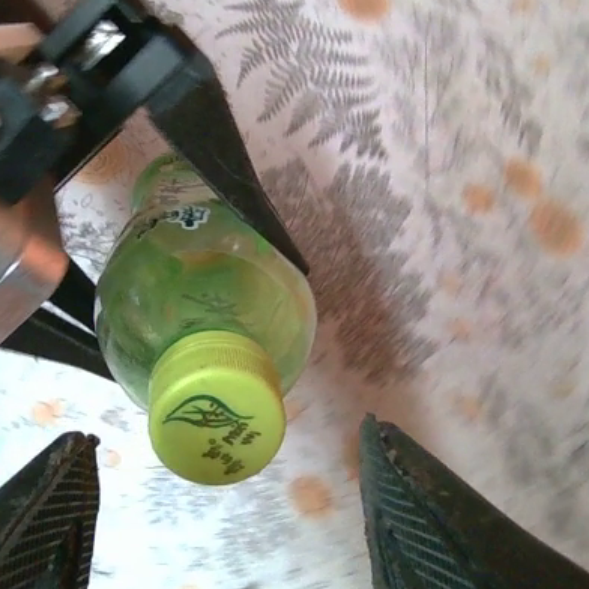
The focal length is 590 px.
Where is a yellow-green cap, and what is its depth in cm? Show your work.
Location: (217, 410)
Edges: (217, 331), (217, 484)
Apparent span = 484 - 331 = 153 px
True span ≈ 3.2 cm
Distance = focal length × true span / apparent span = 590 × 3.2 / 153 = 12.3 cm
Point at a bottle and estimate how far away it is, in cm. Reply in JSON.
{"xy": [206, 319], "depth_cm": 14.4}
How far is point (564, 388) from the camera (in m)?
0.347
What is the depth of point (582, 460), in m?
0.333
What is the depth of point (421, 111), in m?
0.407
